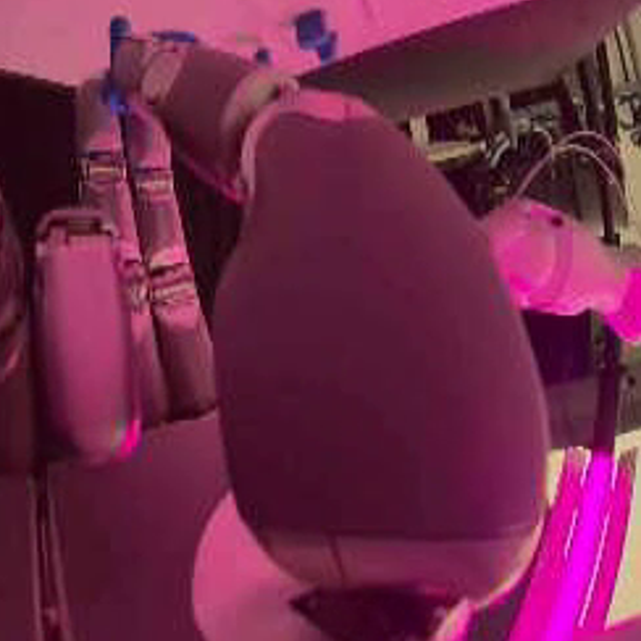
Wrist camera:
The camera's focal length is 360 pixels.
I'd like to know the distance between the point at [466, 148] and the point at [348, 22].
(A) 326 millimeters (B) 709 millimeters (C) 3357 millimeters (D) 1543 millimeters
D
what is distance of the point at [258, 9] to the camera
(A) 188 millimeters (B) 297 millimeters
A
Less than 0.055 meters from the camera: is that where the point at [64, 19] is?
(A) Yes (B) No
B
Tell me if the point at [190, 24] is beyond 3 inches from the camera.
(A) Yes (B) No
A
